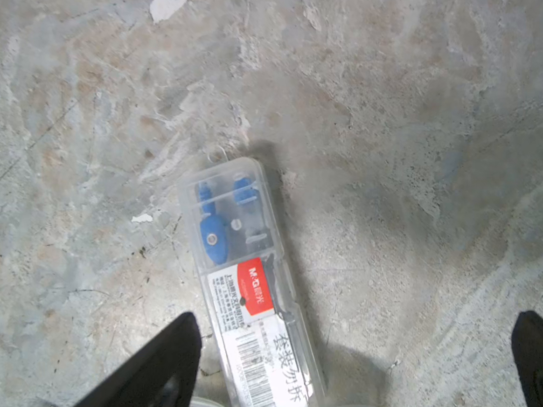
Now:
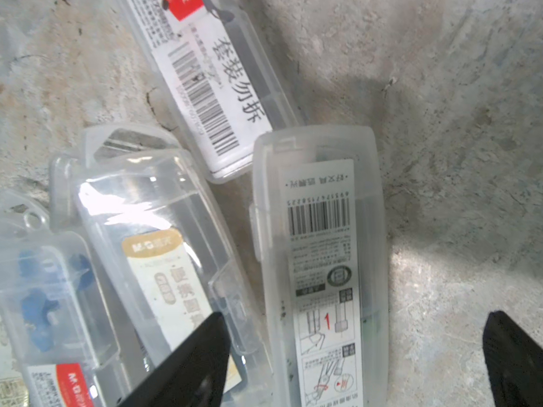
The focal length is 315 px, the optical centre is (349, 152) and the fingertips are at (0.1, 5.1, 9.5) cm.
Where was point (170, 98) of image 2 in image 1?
[229, 371]
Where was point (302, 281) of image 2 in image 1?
out of view
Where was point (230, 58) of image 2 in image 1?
[285, 350]
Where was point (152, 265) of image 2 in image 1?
out of view
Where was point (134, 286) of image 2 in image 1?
out of view
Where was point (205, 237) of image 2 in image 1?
out of view
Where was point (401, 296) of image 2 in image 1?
out of view
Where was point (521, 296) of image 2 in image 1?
out of view
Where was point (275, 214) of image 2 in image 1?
out of view
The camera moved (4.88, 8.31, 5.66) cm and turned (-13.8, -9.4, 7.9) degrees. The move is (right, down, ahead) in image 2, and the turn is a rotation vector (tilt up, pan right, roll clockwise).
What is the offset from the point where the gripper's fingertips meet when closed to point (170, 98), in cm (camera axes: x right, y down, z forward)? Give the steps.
Same point in image 1: (229, 371)
Lens distortion: small, but non-square pixels can throw off triangulation
Depth ≈ 12.4 cm
Right of the camera = (x − centre x) × depth / focal length = (170 − 349) × 12.4 / 315 = -7.0 cm
Down from the camera = (y − centre y) × depth / focal length = (98 − 152) × 12.4 / 315 = -2.1 cm
Offset = (right, down, depth) − fingertips = (-7.0, -2.1, 12.4) − (0.1, 5.1, 9.5) = (-7.1, -7.2, 2.9) cm
Is that point where the fingertips would close? no
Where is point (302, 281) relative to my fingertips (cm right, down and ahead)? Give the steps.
Same point in image 1: out of view, so can't triangulate
Depth ≈ 10.8 cm
Right of the camera ≈ -1.6 cm
Down from the camera ≈ 4.1 cm
Offset = (right, down, depth) − fingertips = (-1.6, 4.1, 10.8) − (0.1, 5.1, 9.5) = (-1.7, -1.0, 1.3) cm
Is that point where the fingertips would close? no
